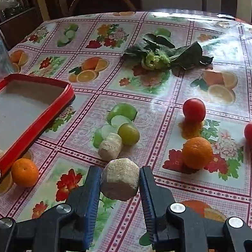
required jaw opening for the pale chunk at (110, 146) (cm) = 2.4
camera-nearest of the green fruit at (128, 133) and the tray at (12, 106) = green fruit
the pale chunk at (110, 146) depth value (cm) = 21.7
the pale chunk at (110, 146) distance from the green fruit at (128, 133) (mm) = 27
